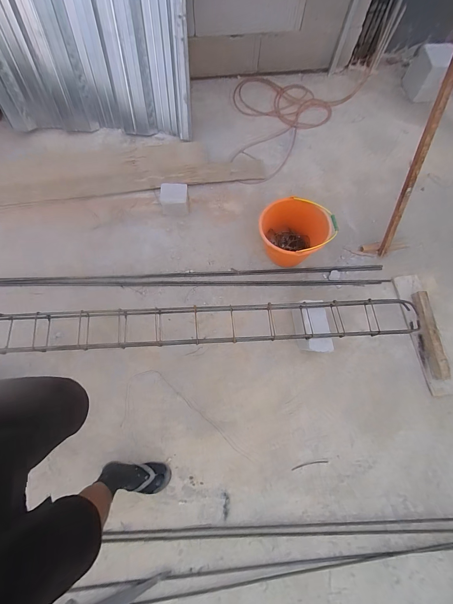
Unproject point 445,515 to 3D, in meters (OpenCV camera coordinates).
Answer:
(0.866, 0.848, 1.061)

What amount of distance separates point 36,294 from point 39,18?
1620 millimetres

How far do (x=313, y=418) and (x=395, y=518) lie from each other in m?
0.467

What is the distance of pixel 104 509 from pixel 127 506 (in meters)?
0.301

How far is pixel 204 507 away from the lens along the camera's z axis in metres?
1.069

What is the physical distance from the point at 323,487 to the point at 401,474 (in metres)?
0.325

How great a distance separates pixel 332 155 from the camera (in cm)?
166.9

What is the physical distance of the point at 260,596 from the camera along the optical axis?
988mm

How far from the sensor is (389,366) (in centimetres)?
125.9

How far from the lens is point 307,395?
1.195m

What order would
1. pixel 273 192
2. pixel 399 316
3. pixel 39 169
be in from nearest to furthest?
1. pixel 399 316
2. pixel 273 192
3. pixel 39 169

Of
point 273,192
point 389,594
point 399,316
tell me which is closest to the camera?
point 389,594

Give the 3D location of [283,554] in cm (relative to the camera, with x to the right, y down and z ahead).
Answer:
(21.8, 96.1, 101.8)

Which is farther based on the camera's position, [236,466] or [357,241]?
[357,241]

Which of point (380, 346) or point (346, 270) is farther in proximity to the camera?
point (346, 270)

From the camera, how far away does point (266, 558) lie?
101.0 cm

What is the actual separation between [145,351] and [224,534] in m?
0.810

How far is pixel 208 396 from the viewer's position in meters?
1.243

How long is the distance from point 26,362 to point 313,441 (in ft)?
4.300

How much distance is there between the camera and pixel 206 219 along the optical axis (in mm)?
1542

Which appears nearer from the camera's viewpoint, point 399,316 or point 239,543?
point 239,543

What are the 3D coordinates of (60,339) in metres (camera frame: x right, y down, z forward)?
(-0.809, 0.183, 1.307)

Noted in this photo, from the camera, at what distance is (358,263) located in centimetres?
144.3
